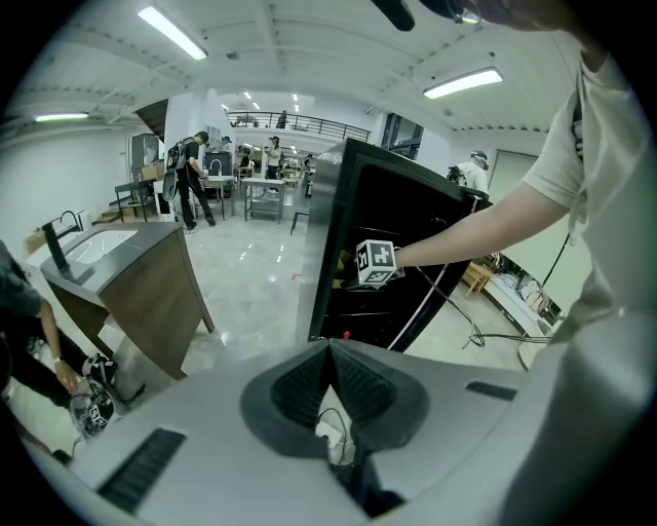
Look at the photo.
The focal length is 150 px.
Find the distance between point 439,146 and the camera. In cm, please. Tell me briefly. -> Maybe 270 centimeters.
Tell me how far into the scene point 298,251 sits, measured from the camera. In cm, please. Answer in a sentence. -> That's 211 centimeters.
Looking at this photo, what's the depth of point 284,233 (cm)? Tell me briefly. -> About 252 centimeters.
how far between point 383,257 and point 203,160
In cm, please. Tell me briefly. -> ~391 centimeters
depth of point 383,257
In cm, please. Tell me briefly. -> Close to 32 centimeters.
